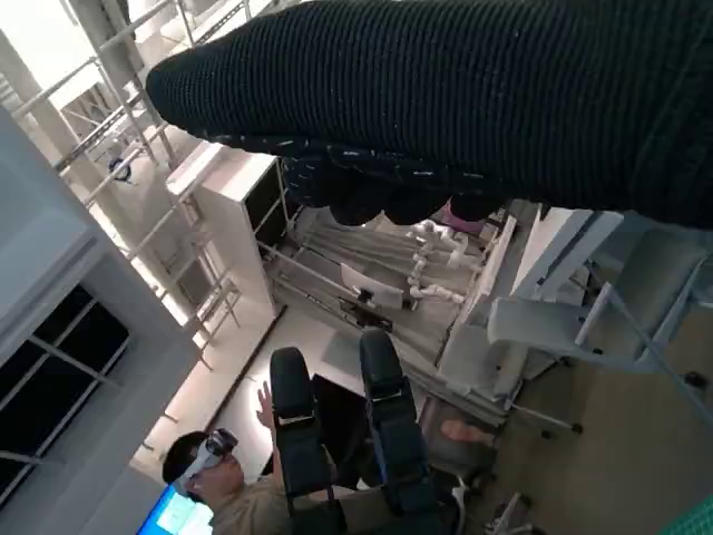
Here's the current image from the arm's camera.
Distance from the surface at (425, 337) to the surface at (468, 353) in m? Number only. 1.55
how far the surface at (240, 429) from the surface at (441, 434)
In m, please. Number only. 1.94
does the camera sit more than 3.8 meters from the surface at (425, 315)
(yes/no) yes
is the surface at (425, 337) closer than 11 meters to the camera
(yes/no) yes
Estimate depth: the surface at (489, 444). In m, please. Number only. 4.11
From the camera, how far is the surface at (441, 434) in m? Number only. 4.24
